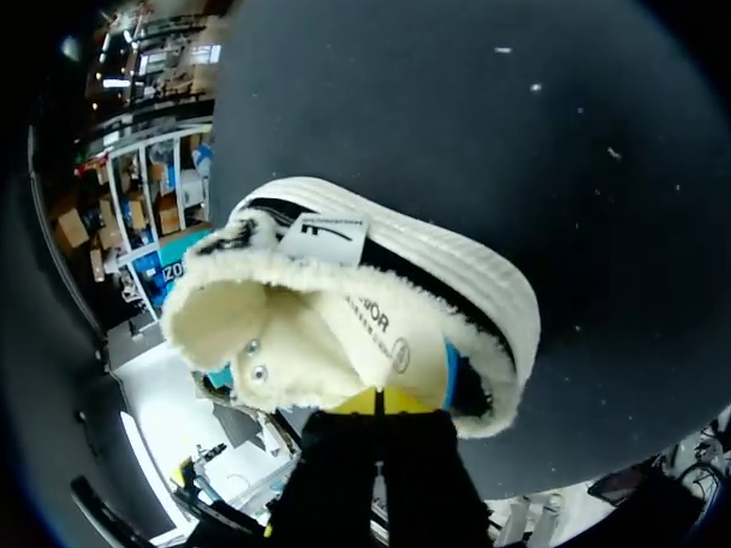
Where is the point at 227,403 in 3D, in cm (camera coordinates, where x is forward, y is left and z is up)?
(166.7, 116.0, -104.5)

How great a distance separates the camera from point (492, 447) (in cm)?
13.3

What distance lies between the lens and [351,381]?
0.14 m

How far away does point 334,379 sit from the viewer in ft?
0.45

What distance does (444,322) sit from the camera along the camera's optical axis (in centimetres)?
8.2

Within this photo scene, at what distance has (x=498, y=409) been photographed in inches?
3.04

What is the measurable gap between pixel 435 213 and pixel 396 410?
9.2 cm

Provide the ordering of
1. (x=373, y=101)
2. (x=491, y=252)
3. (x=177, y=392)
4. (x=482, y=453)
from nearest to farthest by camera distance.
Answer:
(x=491, y=252)
(x=373, y=101)
(x=482, y=453)
(x=177, y=392)

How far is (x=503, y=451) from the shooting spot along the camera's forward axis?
0.415 feet

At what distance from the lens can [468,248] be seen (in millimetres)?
101

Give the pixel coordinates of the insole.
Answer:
(378, 326)

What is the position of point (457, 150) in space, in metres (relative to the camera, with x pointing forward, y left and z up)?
(0.100, -0.041, 0.057)

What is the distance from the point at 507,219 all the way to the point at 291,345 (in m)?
0.14

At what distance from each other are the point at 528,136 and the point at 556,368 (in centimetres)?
10.8

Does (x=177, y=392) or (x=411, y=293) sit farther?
(x=177, y=392)

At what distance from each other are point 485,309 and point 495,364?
20mm

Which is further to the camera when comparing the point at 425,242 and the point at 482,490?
the point at 482,490

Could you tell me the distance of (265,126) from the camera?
0.21m
